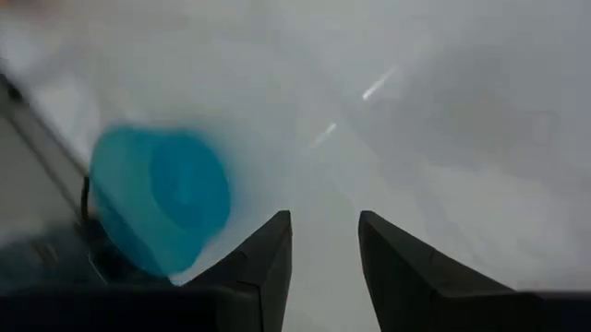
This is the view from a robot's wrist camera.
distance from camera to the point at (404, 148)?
Approximately 18.7 cm

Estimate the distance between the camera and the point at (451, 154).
Approximately 17.6 cm

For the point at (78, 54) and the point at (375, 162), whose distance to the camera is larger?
The point at (78, 54)

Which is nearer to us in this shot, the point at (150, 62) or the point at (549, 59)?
The point at (549, 59)

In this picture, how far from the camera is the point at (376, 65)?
Approximately 18.0 cm

